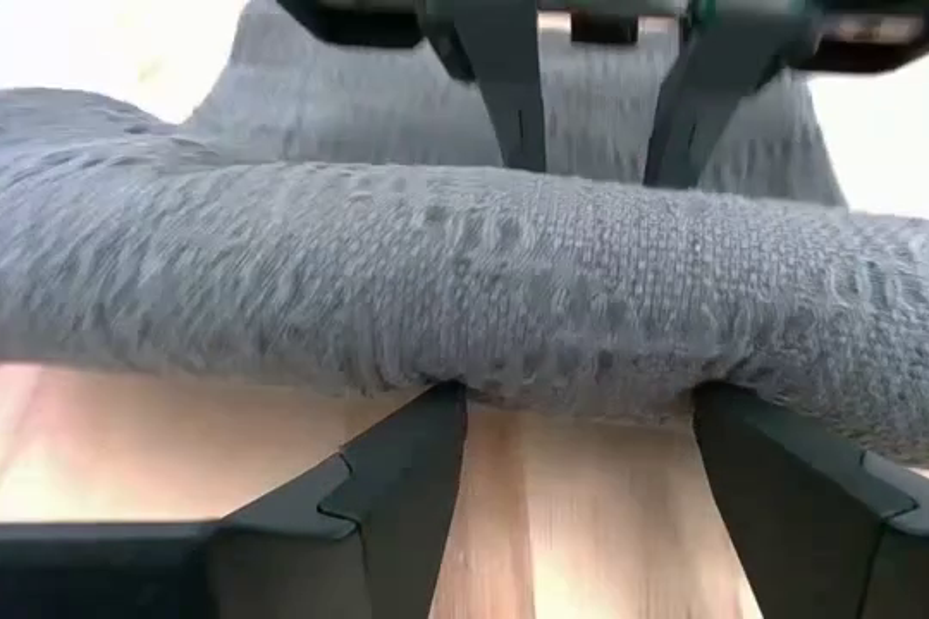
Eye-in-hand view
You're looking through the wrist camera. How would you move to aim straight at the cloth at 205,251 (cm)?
Aligning the claw with the cloth at 205,251 in the gripper's frame takes 6.9cm left and 3.1cm up.
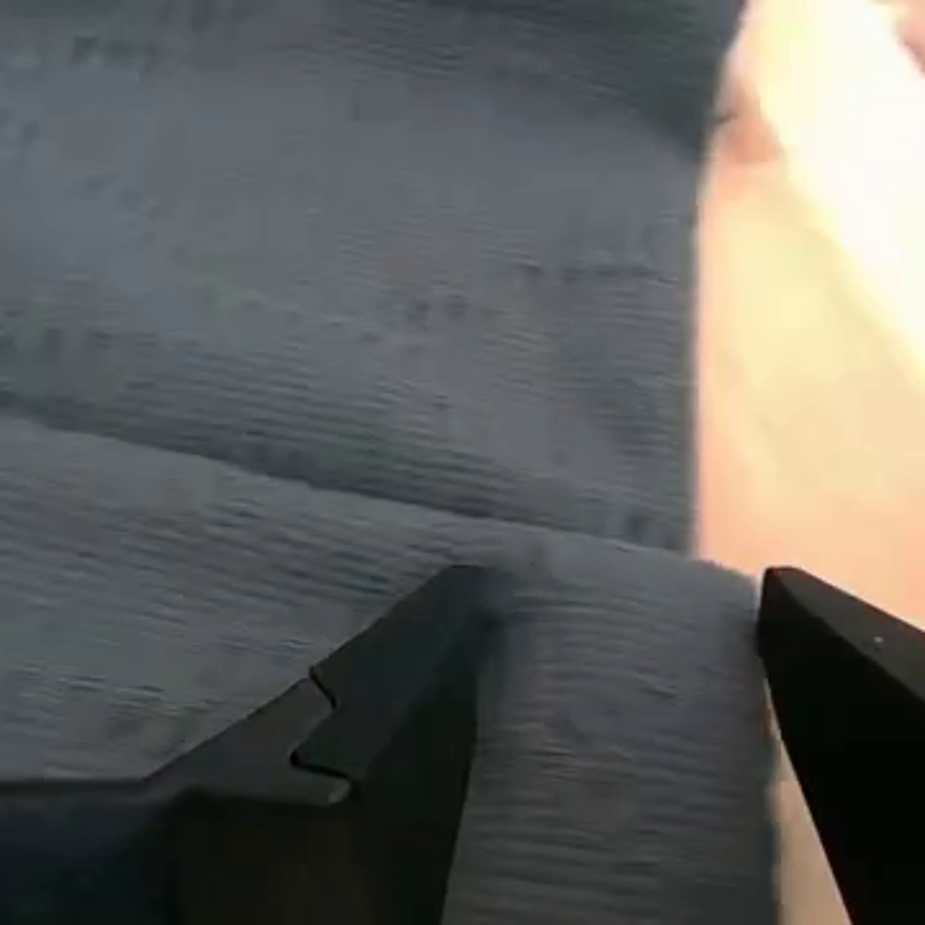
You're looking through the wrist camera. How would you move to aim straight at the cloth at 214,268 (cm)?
Aligning the claw with the cloth in the gripper's frame takes 6.2cm left and 4.0cm up.
